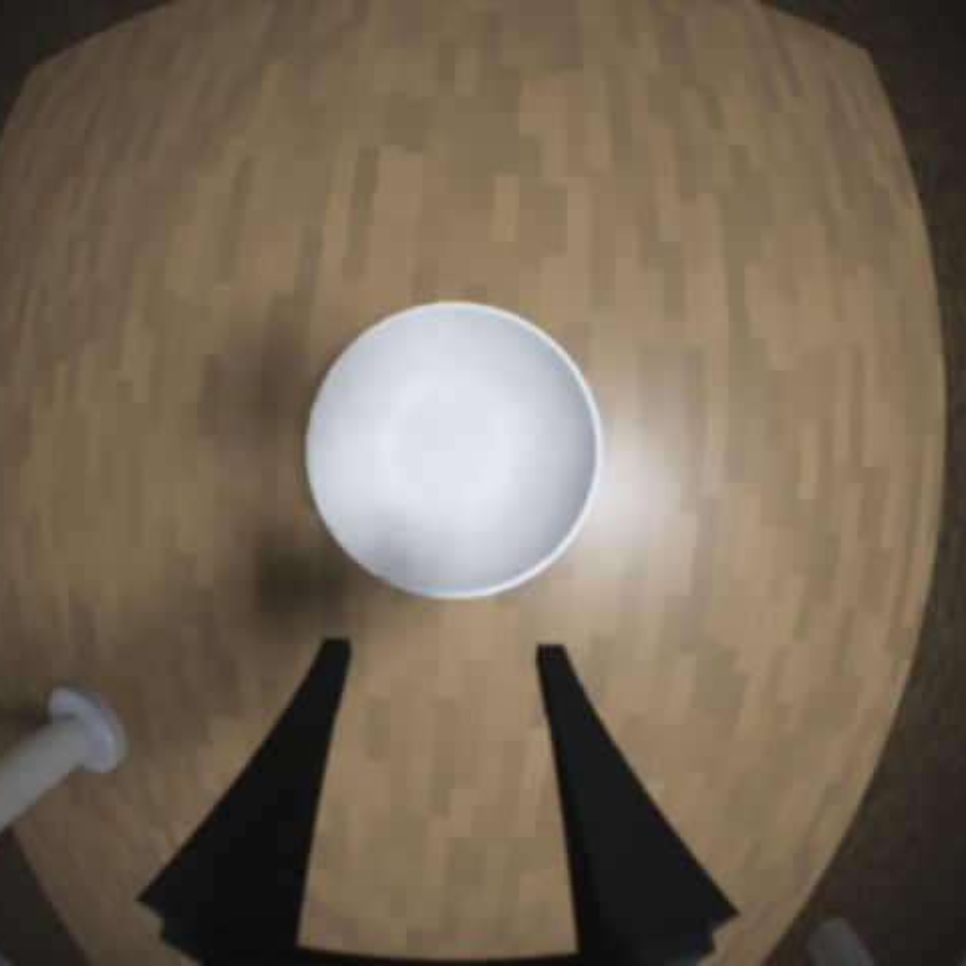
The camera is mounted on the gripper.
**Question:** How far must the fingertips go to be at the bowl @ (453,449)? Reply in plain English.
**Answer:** The distance from the fingertips to the bowl @ (453,449) is 18.2 cm.

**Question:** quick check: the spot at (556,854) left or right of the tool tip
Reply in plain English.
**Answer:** Aligning the TCP with the spot at (556,854) requires a shift to the right.

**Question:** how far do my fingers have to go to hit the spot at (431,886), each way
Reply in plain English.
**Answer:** Relative to the jaws and in their own frame, the spot at (431,886) is 1.7 cm to the left, 35.7 cm down and 5.7 cm forward.

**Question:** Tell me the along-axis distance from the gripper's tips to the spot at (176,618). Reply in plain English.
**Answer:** Along where the gripper points, the separation between its tips and the spot at (176,618) is 15.4 cm.

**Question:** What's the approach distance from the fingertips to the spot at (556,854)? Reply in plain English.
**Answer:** Measured along the approach axis, the fingertips are short of the spot at (556,854) by 6.7 cm.

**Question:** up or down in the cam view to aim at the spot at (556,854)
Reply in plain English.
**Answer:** To face the spot at (556,854) head-on, the arm should shift in its camera frame down.

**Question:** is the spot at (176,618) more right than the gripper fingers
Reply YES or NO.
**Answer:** NO.

